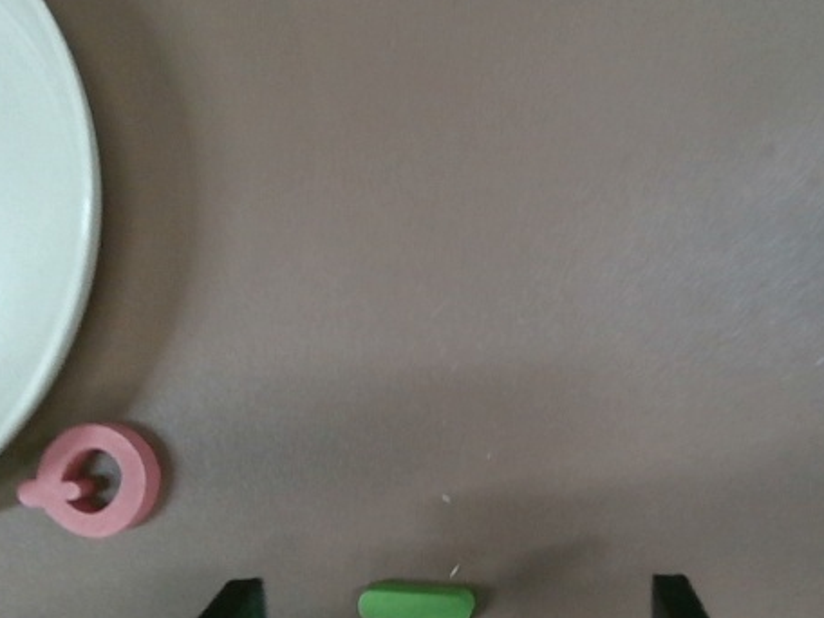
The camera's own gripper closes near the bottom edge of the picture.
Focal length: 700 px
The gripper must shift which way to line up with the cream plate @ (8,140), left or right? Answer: left
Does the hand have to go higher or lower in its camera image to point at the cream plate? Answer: up
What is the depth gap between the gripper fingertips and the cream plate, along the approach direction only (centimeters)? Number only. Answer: 5.6
